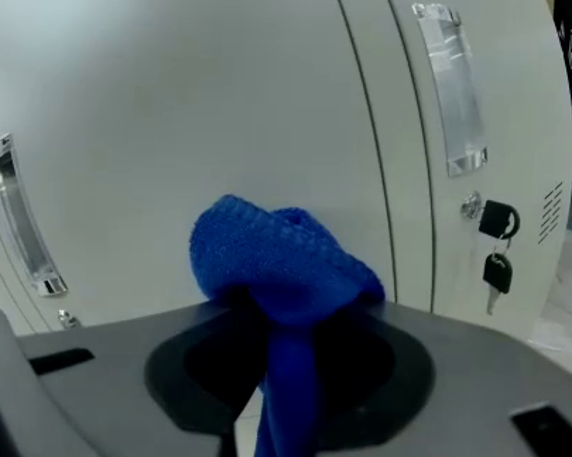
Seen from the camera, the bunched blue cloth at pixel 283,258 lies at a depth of 7.6 cm.
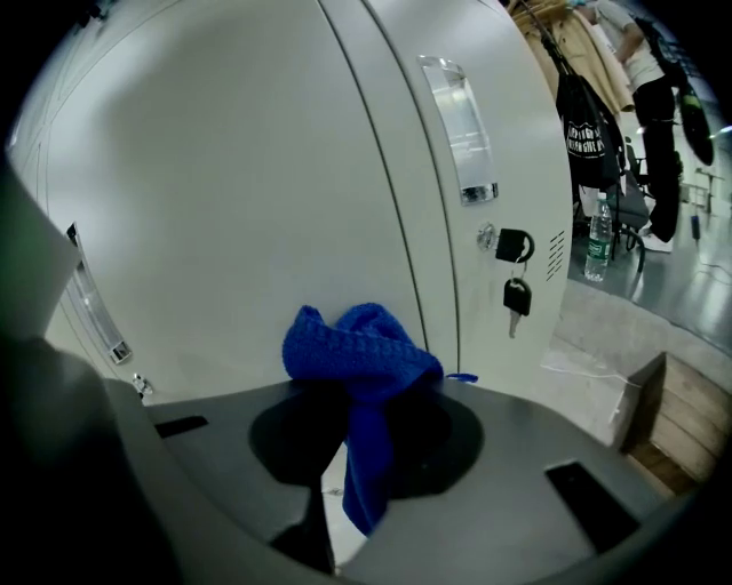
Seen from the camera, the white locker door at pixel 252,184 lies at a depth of 6.2 cm.
